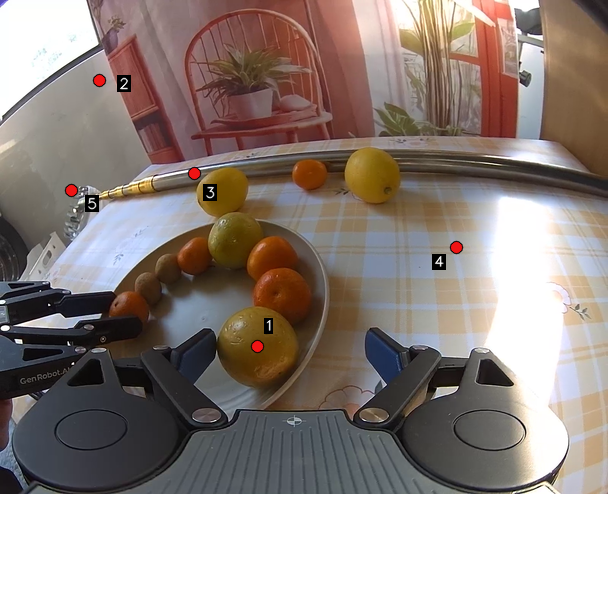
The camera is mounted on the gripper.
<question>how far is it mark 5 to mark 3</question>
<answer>1116 mm.</answer>
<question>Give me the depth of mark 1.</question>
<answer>139 mm.</answer>
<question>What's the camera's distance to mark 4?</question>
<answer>210 mm.</answer>
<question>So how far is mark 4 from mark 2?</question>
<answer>1387 mm.</answer>
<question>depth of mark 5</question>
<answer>1017 mm.</answer>
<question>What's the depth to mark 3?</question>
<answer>399 mm.</answer>
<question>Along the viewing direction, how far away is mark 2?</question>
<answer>815 mm.</answer>
